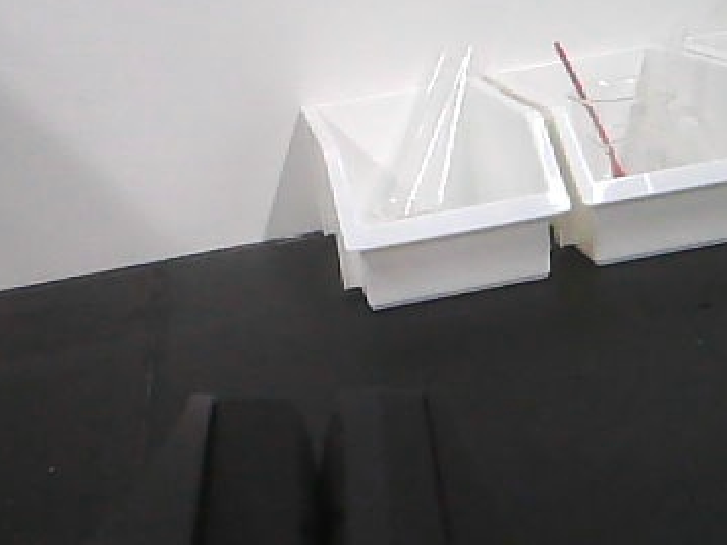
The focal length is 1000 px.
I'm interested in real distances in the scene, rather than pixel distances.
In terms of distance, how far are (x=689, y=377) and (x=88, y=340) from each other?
1.315ft

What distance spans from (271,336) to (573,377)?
20.9 centimetres

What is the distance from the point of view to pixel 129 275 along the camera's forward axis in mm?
833

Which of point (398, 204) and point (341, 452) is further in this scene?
point (398, 204)

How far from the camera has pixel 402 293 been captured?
2.254ft

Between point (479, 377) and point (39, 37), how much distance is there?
463mm

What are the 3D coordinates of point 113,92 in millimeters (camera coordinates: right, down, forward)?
(-207, -149, 815)

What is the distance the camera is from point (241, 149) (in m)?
0.85

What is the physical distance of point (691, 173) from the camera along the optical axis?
67.6 cm

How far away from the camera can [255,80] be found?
32.73 inches

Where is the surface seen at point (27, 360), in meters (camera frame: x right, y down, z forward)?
(-0.232, 0.061, 0.692)

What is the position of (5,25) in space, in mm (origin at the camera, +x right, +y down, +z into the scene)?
(-287, -198, 785)

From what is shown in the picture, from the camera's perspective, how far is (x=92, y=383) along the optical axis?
64.1 centimetres

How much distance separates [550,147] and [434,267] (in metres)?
0.11

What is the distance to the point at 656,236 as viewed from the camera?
0.70 m

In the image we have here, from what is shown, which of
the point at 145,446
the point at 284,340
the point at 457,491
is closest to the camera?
the point at 457,491

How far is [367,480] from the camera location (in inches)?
3.80

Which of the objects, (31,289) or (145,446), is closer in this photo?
(145,446)

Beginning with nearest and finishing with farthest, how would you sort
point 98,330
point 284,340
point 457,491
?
point 457,491 < point 284,340 < point 98,330

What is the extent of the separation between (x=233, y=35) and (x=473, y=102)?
0.20 metres

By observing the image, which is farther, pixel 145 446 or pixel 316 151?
pixel 316 151

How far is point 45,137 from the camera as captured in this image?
818 millimetres

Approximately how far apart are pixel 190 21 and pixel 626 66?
374 mm
